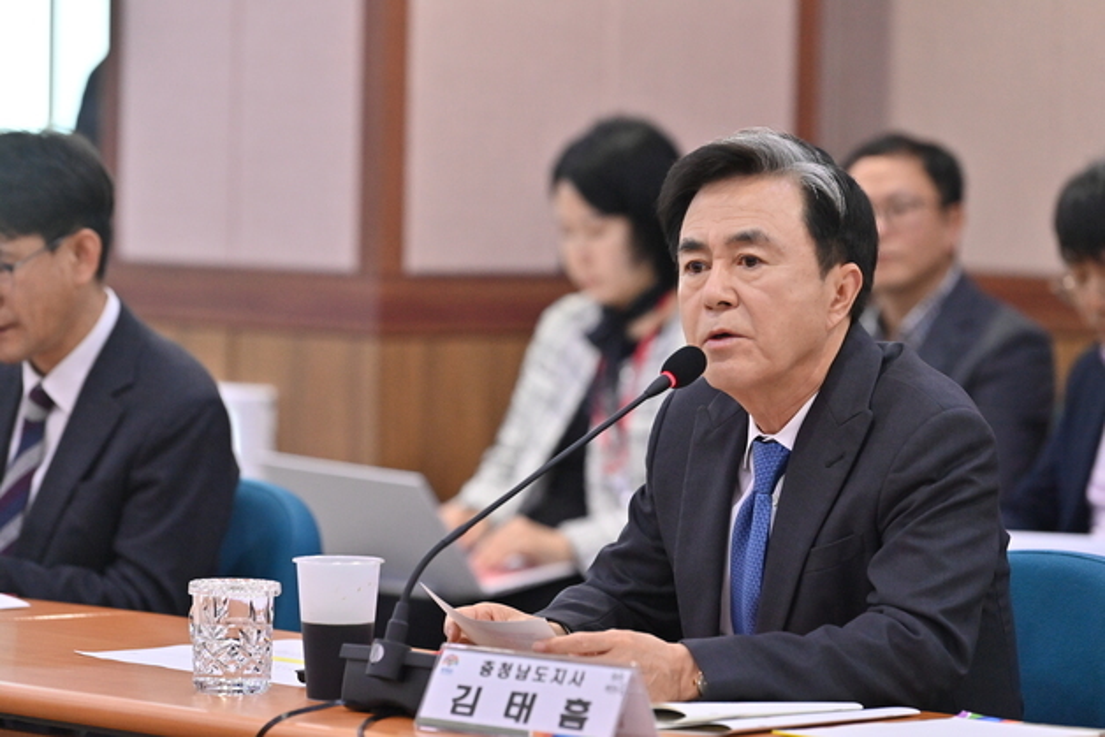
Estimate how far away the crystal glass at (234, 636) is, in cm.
534.7
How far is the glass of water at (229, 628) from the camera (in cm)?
534.7
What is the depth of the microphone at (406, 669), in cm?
533.4
